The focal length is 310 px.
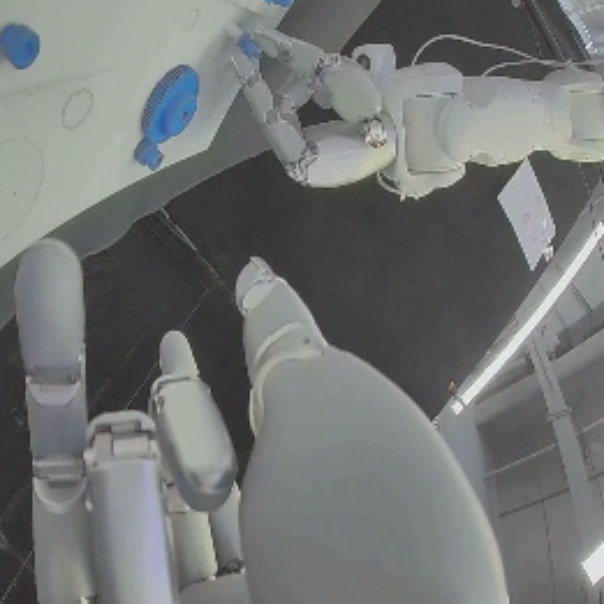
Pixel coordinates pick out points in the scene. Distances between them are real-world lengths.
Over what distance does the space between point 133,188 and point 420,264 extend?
93.1cm

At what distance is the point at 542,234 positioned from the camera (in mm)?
1075

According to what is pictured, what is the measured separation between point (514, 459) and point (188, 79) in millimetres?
3219

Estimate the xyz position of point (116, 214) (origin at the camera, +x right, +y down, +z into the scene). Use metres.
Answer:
(-0.195, -0.084, 0.299)

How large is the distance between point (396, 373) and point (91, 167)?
1060 millimetres

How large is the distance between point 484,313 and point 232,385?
938mm

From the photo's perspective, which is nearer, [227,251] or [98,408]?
[98,408]

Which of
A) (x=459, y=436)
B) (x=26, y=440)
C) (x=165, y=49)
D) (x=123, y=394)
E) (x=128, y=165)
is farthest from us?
(x=459, y=436)

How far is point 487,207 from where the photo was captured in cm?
102.5

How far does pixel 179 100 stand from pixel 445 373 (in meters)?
1.143

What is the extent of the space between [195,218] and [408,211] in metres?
0.677

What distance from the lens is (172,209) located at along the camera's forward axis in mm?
920

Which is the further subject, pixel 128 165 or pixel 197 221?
pixel 197 221

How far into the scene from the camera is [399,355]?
1.084 metres

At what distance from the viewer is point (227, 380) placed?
910 mm

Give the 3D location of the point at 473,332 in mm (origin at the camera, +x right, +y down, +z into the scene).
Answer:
(648, 67, 1094)

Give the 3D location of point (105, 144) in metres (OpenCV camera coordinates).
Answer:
(-0.147, -0.105, 0.207)

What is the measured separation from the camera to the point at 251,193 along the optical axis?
3.115 feet

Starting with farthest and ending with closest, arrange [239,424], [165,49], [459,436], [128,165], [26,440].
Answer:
[459,436] → [239,424] → [26,440] → [128,165] → [165,49]

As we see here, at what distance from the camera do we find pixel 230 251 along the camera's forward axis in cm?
97.6

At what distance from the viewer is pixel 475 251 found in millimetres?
1043

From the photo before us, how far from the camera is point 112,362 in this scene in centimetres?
67.5

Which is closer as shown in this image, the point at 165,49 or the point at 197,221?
the point at 165,49
